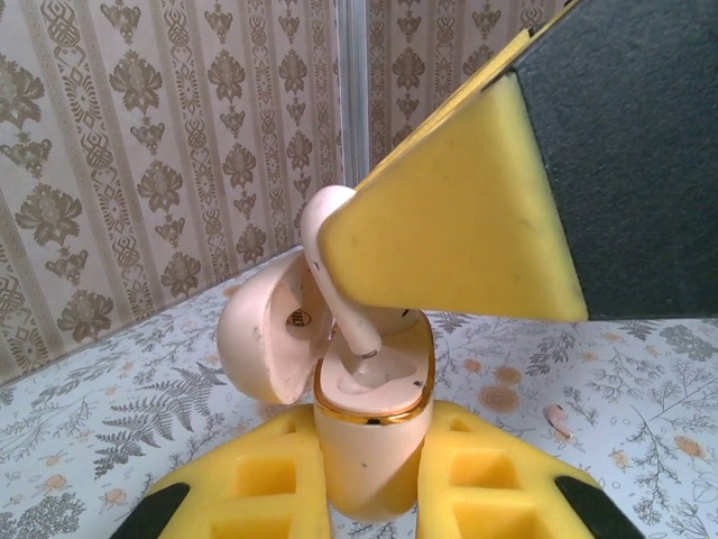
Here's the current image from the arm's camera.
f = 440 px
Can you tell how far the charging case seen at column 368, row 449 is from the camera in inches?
~3.0 inches
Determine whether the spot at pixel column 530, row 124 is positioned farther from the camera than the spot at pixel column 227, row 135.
no
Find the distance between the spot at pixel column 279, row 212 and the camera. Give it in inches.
~31.8 inches
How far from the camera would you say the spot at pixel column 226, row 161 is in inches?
~27.0 inches
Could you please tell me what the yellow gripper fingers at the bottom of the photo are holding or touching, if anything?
They are holding an open, pale pink earbud charging case between them.
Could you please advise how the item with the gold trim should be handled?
Hold it gently but steadily by its sides, taking care not to strain the hinged lid.
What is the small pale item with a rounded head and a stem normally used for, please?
Listening to audio
